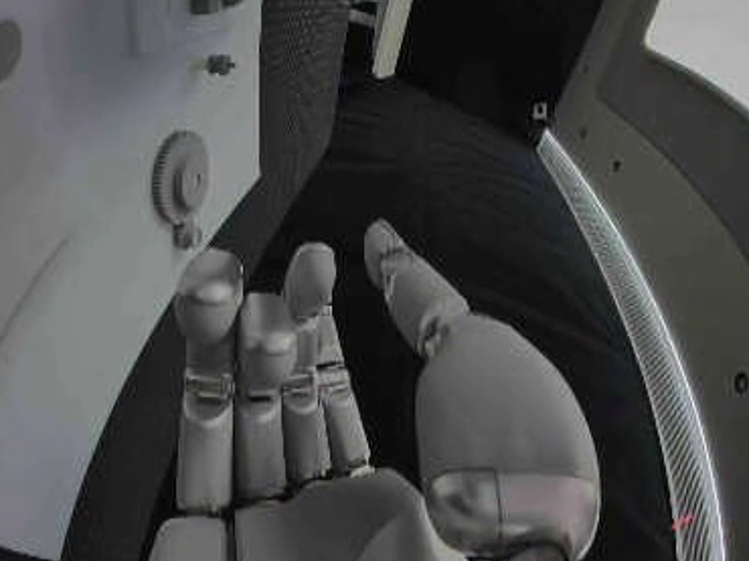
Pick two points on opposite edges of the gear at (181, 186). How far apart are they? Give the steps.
Actual size ≈ 5.9 cm
Edges: (181, 134), (181, 225)
Apparent size = 225 - 134 = 91 px
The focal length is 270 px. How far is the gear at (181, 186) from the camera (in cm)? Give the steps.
Distance = focal length × actual size / apparent size = 270 × 5.9 / 91 = 17.5 cm
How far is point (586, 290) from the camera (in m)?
1.261
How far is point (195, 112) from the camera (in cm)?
17.1
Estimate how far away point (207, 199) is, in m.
0.231
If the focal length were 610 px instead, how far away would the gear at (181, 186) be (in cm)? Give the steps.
Distance = focal length × actual size / apparent size = 610 × 5.9 / 91 = 39.5 cm
